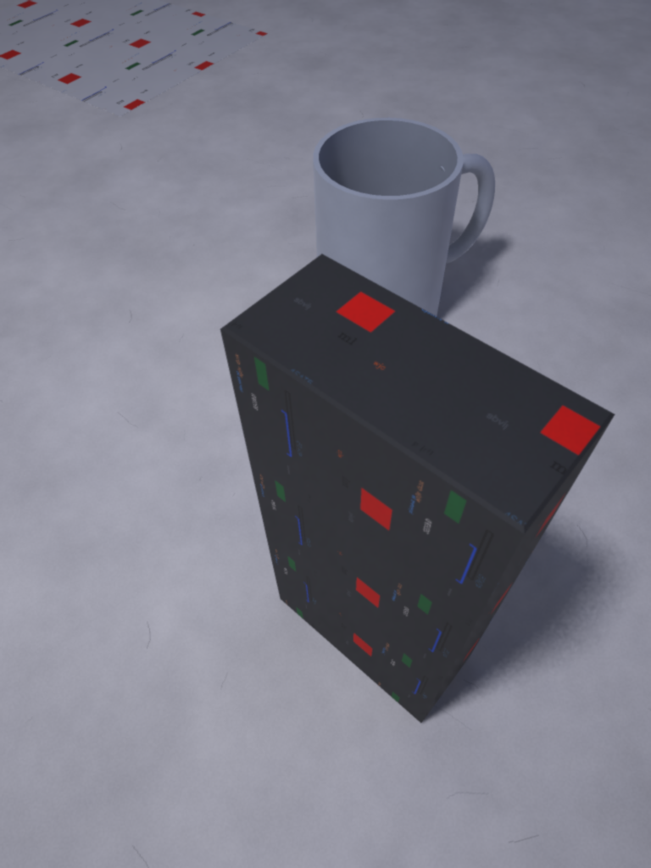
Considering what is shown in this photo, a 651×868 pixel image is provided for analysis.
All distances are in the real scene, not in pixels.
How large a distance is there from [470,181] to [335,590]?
383 mm

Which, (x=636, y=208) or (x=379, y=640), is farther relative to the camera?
(x=636, y=208)

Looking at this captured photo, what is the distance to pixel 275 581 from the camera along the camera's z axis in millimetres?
289

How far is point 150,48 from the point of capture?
0.630 metres

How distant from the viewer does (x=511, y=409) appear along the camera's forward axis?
0.412ft

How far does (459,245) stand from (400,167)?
0.062m

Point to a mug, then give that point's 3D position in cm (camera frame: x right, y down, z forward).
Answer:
(396, 225), at (3.5, -10.4, 30.3)

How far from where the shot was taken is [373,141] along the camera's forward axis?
343mm

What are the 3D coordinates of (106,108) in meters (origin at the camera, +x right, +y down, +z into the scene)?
(-0.201, -0.298, 0.558)

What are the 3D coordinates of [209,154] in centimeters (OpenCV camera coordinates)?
(-9.7, -23.4, 51.0)

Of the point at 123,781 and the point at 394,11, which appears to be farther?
the point at 394,11

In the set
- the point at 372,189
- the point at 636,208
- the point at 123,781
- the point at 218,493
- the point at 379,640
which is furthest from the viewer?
the point at 636,208

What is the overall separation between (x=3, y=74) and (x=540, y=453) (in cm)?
70.4

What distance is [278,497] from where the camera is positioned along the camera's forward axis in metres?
0.191

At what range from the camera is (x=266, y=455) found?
175mm

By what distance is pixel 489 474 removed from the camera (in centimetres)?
11.7

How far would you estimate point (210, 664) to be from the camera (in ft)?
0.878

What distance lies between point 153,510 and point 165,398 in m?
0.074
